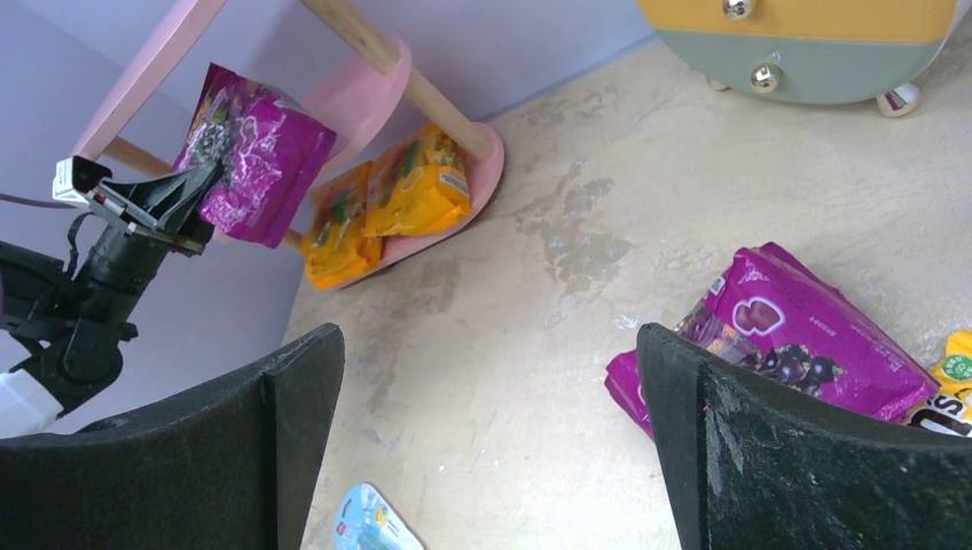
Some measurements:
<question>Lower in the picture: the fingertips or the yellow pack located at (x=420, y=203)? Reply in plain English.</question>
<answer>In the picture, the fingertips appear lower than the yellow pack located at (x=420, y=203).</answer>
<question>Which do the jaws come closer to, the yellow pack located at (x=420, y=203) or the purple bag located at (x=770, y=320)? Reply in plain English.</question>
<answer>From the fingertips, the nearer of the yellow pack located at (x=420, y=203) and the purple bag located at (x=770, y=320) is the purple bag.</answer>
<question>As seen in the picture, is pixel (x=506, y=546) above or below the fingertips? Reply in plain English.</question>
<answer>In the picture, pixel (x=506, y=546) is below the fingertips.</answer>
